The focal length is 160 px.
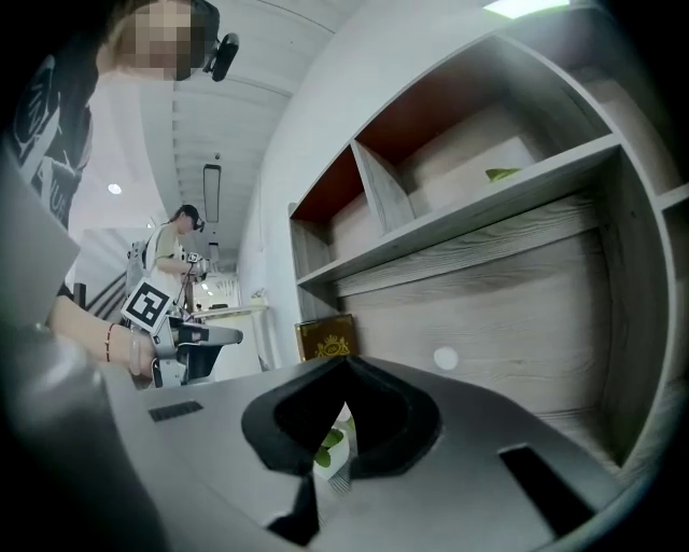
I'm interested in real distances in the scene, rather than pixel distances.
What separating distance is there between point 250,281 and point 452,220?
2.355 m

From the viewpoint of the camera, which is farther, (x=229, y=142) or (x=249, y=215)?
(x=249, y=215)

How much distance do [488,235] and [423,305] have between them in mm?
174

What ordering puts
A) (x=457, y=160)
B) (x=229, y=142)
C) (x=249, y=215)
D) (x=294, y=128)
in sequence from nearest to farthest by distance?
1. (x=457, y=160)
2. (x=294, y=128)
3. (x=229, y=142)
4. (x=249, y=215)

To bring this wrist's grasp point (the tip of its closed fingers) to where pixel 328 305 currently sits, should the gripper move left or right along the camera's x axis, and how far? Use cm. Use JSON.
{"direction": "left", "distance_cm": 4.5}

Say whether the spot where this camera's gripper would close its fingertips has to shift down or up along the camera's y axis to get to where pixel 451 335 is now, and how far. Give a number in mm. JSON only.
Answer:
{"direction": "down", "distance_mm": 60}

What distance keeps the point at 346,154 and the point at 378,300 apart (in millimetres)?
334

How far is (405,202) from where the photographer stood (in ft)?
0.988

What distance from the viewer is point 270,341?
1339 mm

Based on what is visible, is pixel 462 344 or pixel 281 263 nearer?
pixel 462 344

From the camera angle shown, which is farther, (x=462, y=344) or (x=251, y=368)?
(x=251, y=368)

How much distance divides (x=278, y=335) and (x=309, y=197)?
107.3 cm

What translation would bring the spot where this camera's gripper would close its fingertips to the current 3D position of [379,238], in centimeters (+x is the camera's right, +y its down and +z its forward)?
(5.4, -10.5, 11.6)

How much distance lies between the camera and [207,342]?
19.4 cm

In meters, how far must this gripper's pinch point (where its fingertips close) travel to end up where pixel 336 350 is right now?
0.339

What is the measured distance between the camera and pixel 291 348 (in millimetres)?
928

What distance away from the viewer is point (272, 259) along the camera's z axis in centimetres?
112.9

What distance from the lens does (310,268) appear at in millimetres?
485

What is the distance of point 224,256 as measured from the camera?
3479 mm

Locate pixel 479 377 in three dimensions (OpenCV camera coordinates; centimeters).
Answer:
(24.3, 18.5, 21.7)

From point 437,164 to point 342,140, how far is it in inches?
15.60

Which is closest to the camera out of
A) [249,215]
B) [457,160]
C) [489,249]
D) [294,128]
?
[489,249]

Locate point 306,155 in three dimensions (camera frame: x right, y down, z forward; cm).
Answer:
(-20.1, -61.3, 70.9)

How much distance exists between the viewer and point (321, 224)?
54.9 cm

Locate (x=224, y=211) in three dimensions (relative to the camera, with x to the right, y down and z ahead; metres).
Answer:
(-2.114, -1.117, 2.350)

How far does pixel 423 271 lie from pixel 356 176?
0.267m

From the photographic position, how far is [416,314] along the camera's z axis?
12.65 inches
